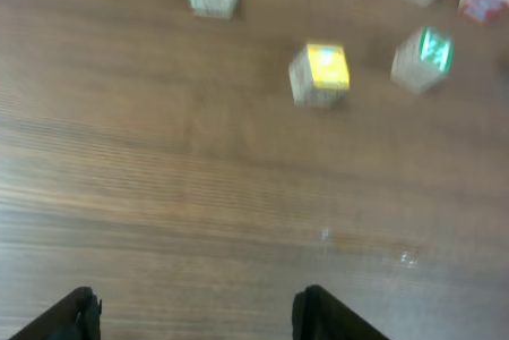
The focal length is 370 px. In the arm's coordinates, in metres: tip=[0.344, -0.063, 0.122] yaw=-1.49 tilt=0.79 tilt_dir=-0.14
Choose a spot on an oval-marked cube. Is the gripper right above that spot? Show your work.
Oval-marked cube: pixel (207, 0)
Going straight down, the gripper lands at: (152, 299)
Gap right in the image ≈ 0.029 m
Gap up in the image ≈ 0.213 m
Image right, in the arm's axes = (cos(yaw), sin(yaw)) = (cos(-1.49), sin(-1.49)) = (0.081, -0.997)
Image up, in the arm's axes = (-sin(yaw), cos(yaw)) = (0.997, 0.081)
Move = gap right × image right + gap up × image up = 0.029 × (0.081, -0.997) + 0.213 × (0.997, 0.081) = (0.215, -0.012) m
New position = tip + move = (0.344, -0.063) + (0.215, -0.012) = (0.559, -0.075) m
Distance to move = √(0.215² + (-0.012)²) = 0.215 m
Lined up (within 0.02 m)? 0.215 ≥ 0.02, so no
